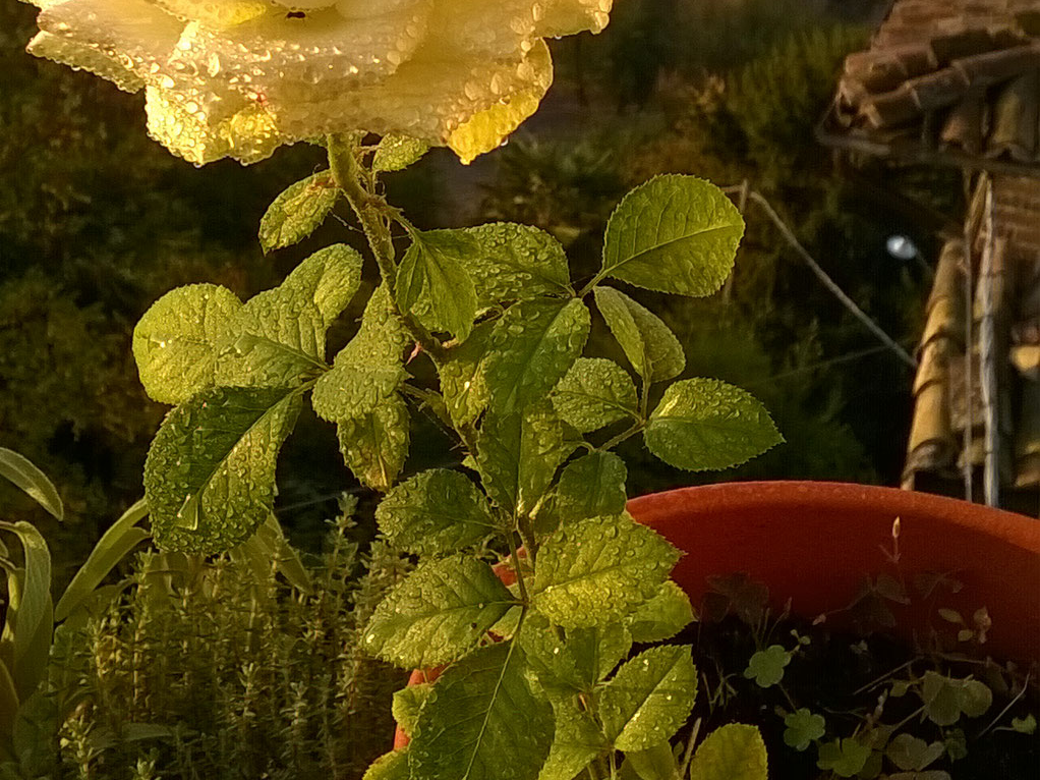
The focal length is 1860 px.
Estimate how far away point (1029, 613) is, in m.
0.49
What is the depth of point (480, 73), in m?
0.30
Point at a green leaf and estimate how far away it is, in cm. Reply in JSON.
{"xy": [480, 743], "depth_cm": 36.0}
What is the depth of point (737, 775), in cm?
42.0
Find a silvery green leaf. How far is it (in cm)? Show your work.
Pixel: (672, 236)
Endpoints: (603, 248), (743, 224)
Size in pixels = √((743 - 603)² + (248 - 224)²) = 142 px
True size ≈ 3.0 cm
Distance from the camera = focal length · true size / size in pixels = 1860 · 3.0 / 142 = 39.3 cm
